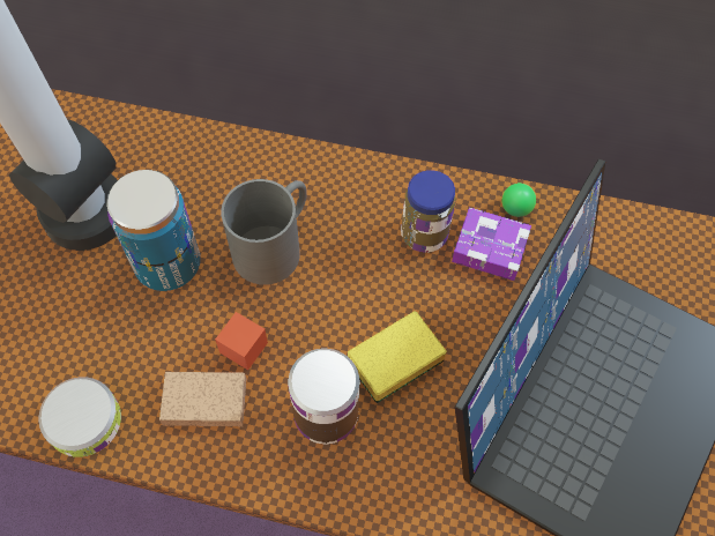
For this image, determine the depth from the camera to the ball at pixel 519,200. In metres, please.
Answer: 1.053
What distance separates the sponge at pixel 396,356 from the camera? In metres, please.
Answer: 0.963
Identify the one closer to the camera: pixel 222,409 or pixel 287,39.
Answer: pixel 222,409
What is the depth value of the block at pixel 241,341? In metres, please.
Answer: 0.957
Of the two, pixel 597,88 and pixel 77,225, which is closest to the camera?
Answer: pixel 77,225
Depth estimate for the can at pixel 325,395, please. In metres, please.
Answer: 0.855
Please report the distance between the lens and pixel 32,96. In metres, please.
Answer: 0.851
